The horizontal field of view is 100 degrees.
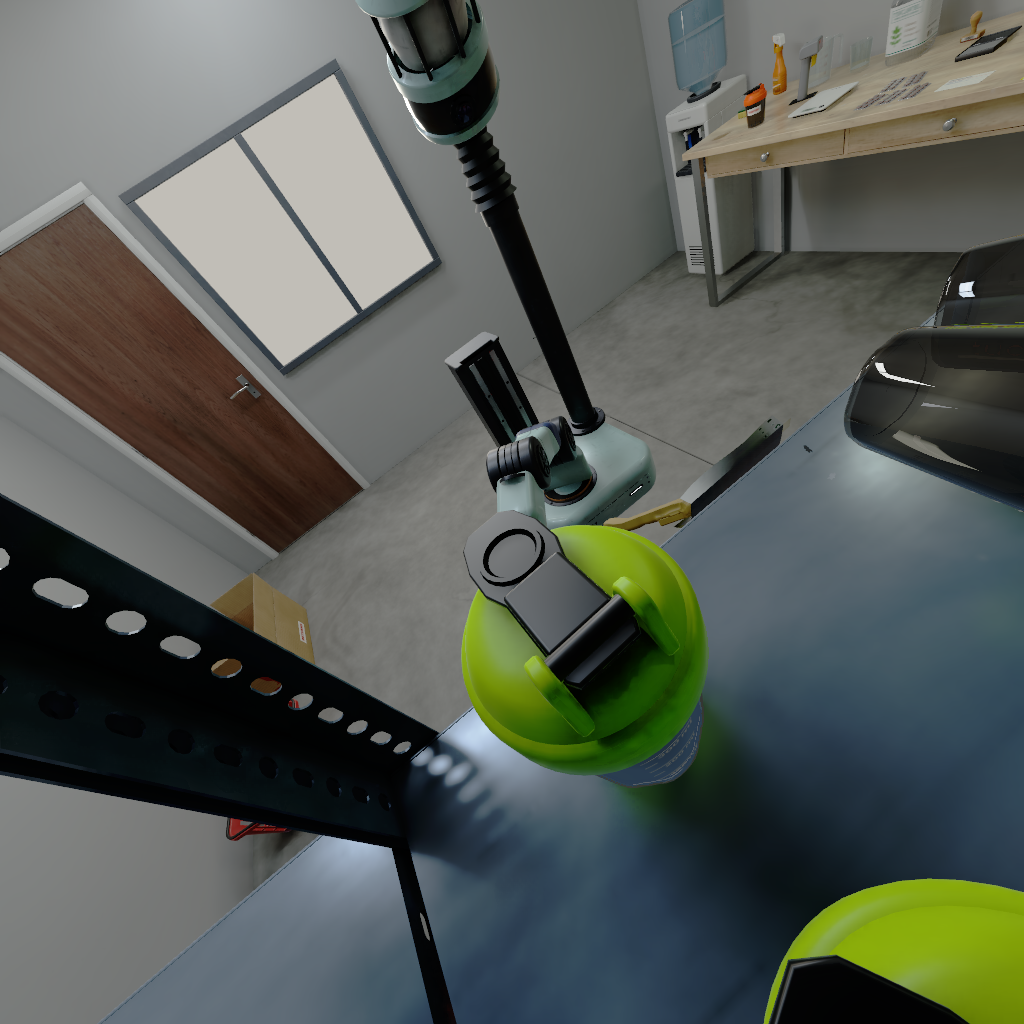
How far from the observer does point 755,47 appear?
90.34 inches

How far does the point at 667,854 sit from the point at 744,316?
306.7cm

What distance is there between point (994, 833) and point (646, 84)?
4096 mm

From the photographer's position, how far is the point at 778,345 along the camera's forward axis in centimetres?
229.9

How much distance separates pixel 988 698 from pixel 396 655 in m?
2.115

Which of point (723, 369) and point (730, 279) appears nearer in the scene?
point (723, 369)

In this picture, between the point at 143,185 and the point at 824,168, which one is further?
the point at 824,168

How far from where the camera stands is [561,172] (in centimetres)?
286.7

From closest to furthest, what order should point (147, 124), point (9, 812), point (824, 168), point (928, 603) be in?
point (928, 603)
point (9, 812)
point (147, 124)
point (824, 168)

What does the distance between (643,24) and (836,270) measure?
6.465ft

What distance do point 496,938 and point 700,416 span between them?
234.3 cm

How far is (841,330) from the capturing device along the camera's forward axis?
7.114 ft

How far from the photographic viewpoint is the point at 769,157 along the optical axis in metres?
1.987

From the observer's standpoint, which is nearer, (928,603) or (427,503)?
(928,603)

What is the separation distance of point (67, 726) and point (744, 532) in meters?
0.329

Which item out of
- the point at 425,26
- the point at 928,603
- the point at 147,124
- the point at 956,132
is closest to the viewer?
the point at 928,603

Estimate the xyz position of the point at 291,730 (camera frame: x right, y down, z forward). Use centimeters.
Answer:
(-11.3, 11.2, 21.9)

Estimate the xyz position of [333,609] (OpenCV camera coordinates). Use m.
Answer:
(-1.044, 0.570, 2.488)

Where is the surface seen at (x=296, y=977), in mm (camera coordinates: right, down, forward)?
(-113, 244, 223)

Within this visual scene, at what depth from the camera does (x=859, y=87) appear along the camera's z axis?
5.876ft

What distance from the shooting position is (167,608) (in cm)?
16.1

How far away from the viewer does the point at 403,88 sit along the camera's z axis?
19.91 inches

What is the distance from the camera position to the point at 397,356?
2.925 m
